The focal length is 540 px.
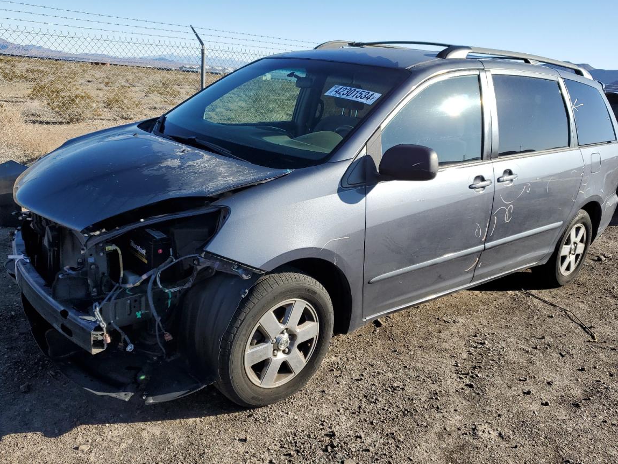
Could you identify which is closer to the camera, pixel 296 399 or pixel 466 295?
pixel 296 399

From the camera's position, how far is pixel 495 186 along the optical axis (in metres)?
3.78

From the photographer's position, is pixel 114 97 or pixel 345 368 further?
pixel 114 97

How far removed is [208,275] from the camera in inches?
108

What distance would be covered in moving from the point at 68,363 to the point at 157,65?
1146 centimetres

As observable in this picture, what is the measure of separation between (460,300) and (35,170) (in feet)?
11.5

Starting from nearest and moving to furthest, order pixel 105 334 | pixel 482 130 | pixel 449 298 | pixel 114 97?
1. pixel 105 334
2. pixel 482 130
3. pixel 449 298
4. pixel 114 97

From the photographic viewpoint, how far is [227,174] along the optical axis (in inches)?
113

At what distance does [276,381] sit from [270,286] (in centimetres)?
64

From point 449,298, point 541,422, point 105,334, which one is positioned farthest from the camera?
point 449,298

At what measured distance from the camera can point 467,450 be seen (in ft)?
9.43

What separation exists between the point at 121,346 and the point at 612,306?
4.33 m

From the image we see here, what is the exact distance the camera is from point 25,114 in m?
14.1

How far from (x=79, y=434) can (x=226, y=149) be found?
178 cm

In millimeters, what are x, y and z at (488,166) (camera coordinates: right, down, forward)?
(1253, -460, 3764)

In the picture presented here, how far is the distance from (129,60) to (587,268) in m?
9.46

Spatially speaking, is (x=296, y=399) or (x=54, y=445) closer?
(x=54, y=445)

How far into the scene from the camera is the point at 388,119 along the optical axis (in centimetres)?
323

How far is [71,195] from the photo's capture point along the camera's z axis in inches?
110

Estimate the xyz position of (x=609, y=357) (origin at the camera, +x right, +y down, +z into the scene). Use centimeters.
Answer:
(224, 93, 401)

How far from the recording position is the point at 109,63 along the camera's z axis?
999 cm

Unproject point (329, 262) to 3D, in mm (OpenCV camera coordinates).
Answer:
(117, 173, 3007)

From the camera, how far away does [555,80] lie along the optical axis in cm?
452
